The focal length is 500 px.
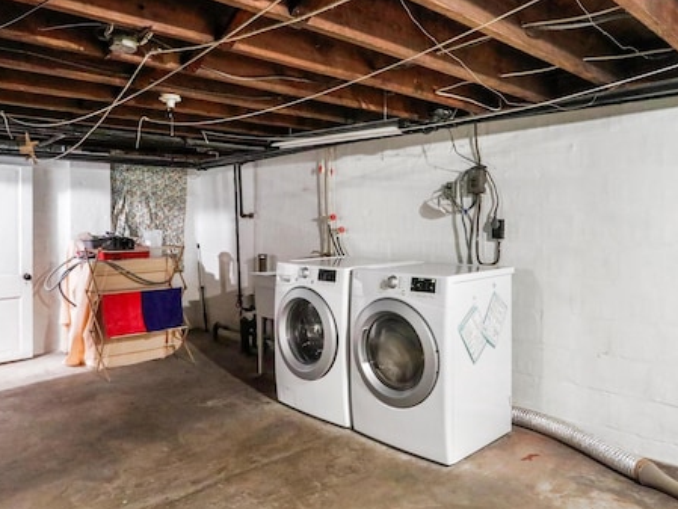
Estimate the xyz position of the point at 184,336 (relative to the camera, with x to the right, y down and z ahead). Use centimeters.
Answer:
(-154, 80, 498)

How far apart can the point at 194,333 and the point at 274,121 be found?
9.67 feet

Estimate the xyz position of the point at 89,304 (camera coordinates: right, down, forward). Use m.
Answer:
(-2.16, 0.43, 4.30)

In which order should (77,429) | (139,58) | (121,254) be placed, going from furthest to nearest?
(121,254), (77,429), (139,58)

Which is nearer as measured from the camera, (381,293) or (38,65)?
(38,65)

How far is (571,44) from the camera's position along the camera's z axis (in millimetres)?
2318

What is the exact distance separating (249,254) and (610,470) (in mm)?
3645

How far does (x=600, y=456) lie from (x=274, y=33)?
2687 millimetres

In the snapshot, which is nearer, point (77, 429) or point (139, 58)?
point (139, 58)

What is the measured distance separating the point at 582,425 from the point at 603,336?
551 mm

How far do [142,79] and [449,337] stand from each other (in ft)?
6.90

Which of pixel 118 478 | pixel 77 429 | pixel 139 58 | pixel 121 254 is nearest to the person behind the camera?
pixel 139 58

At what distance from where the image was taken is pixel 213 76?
8.13 ft

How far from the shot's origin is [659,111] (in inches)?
102

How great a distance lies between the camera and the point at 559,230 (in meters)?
3.00

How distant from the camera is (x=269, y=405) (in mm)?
3565

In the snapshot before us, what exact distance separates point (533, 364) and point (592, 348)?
1.22 ft

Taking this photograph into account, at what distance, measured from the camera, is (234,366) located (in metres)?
4.52

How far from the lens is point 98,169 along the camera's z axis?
16.4 ft

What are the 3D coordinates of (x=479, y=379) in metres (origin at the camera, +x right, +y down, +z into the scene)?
(0.77, 0.69, 2.81)

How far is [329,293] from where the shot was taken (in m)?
3.13

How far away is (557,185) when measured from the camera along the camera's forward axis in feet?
9.83

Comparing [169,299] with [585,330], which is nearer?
[585,330]
